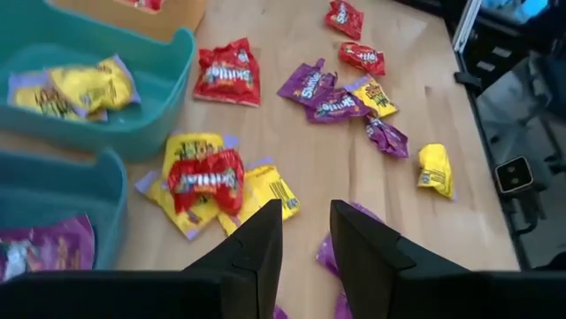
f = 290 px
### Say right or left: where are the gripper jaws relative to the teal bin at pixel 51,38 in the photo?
right

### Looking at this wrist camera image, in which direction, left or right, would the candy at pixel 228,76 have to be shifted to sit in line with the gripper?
right

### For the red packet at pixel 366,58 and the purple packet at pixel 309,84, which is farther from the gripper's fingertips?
the red packet

